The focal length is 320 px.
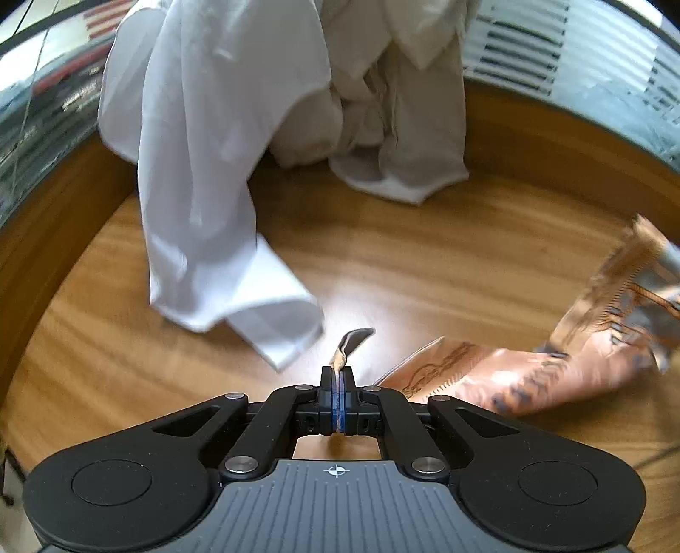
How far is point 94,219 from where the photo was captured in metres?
0.340

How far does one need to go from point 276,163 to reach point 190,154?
0.213m

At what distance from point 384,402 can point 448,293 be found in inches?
8.40

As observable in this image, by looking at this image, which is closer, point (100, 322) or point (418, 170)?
point (100, 322)

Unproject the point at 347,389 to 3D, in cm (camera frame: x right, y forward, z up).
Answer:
(0.3, 11.5, -3.5)

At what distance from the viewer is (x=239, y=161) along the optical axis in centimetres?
24.5

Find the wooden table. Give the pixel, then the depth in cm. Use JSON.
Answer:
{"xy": [425, 263], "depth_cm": 30.9}

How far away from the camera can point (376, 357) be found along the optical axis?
256mm

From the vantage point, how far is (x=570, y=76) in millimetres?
286

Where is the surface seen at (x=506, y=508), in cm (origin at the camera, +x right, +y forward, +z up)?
(3.1, 4.4, -4.0)

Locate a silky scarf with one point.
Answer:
(531, 374)

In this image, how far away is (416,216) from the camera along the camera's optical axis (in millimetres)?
349

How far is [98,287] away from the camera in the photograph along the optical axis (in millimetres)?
303

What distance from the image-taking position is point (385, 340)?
0.264 meters

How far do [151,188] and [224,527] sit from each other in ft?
0.765

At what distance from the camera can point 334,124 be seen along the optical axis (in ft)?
1.067

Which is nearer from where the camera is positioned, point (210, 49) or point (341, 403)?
point (341, 403)

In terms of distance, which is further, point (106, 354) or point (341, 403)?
point (106, 354)

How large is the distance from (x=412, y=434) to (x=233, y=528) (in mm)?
49
